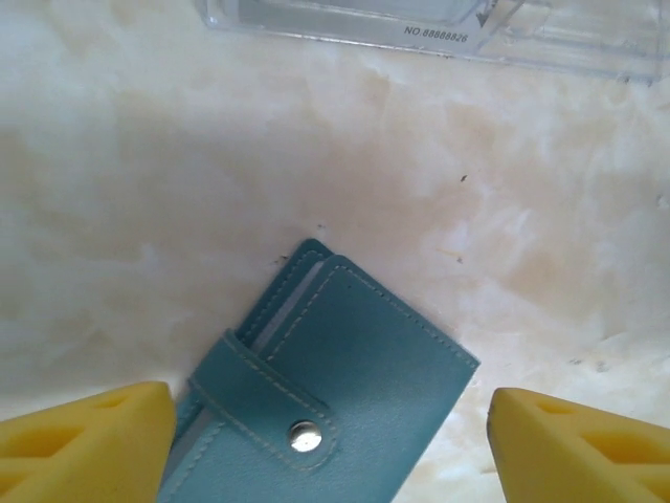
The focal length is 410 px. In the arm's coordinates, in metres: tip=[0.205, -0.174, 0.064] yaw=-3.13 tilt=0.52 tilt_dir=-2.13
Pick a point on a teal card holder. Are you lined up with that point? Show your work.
Teal card holder: at (345, 388)
Spot straight below the gripper: (297, 364)
Offset right in the picture ≈ 0.015 m
Offset up in the picture ≈ -0.008 m
Picture right, in the arm's axes = (cos(yaw), sin(yaw)) = (cos(-3.13), sin(-3.13)) = (-1.000, -0.012)
Picture up, in the arm's axes = (-sin(yaw), cos(yaw)) = (0.012, -1.000)
Move = offset right × picture right + offset up × picture up = 0.015 × (-1.000, -0.012) + (-0.008) × (0.012, -1.000) = (-0.015, 0.008) m
Goal = tip + move = (0.205, -0.174) + (-0.015, 0.008) = (0.190, -0.166) m
Length of the move = √((-0.015)² + 0.008²) = 0.017 m
Lined up (within 0.02 m)? 0.017 < 0.02, so yes
